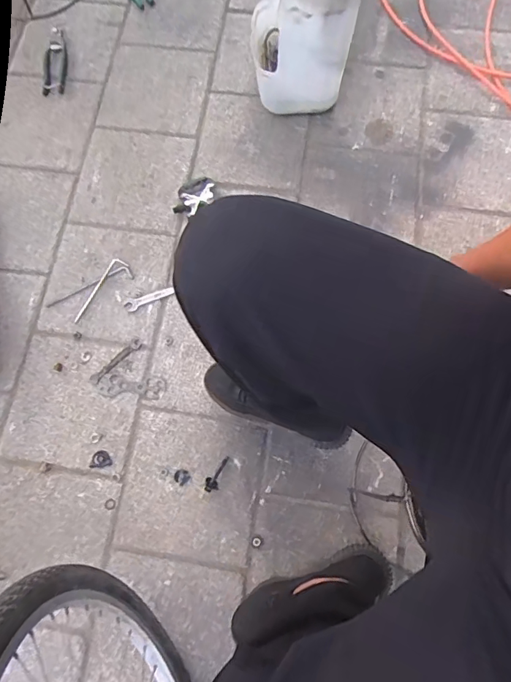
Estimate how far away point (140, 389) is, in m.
0.86
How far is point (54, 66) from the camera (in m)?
1.06
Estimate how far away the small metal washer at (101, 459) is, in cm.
82.4
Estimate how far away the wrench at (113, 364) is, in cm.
87.3
